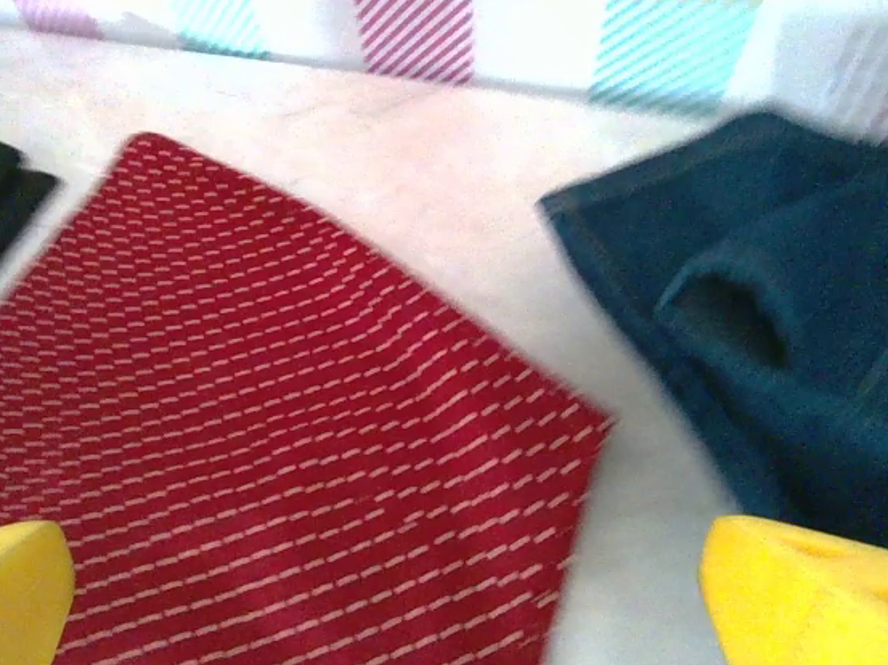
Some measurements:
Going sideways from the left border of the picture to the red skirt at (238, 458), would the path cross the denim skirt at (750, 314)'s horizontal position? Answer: no
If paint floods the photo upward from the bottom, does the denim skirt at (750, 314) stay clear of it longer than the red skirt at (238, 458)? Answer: yes
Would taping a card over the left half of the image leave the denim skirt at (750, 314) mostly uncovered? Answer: yes
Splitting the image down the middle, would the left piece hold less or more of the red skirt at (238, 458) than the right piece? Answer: more
